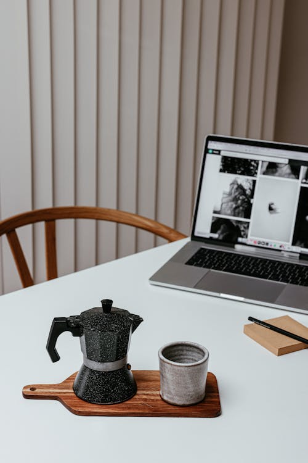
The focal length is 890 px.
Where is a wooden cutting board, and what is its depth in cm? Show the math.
Pixel: (133, 405)
Opposite edges: (22, 392), (220, 403)
Span in the image = sqrt((220 - 22)^2 + (403 - 392)^2) = 198 px
Physical span: about 30.8 cm
Distance from the camera = focal length * physical span / span in the image = 890 * 30.8 / 198 = 138.4 cm
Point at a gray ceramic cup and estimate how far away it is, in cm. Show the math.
Pixel: (183, 372)
Opposite edges: (182, 404), (184, 341)
Span in the image = sqrt((184 - 182)^2 + (404 - 341)^2) = 63 px
Physical span: about 9.8 cm
Distance from the camera = focal length * physical span / span in the image = 890 * 9.8 / 63 = 138.4 cm
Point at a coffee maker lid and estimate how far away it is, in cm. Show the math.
Pixel: (106, 318)
Opposite edges: (80, 318), (133, 318)
Span in the image = 133 - 80 = 53 px
Physical span: about 8.2 cm
Distance from the camera = focal length * physical span / span in the image = 890 * 8.2 / 53 = 137.7 cm
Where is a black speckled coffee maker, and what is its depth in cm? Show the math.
Pixel: (100, 352)
Opposite edges: (91, 308), (111, 402)
Span in the image = sqrt((111 - 91)^2 + (402 - 308)^2) = 96 px
Physical span: about 14.8 cm
Distance from the camera = focal length * physical span / span in the image = 890 * 14.8 / 96 = 137.2 cm
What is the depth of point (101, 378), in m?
1.38
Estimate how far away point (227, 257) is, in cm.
203.9
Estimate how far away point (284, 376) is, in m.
1.48
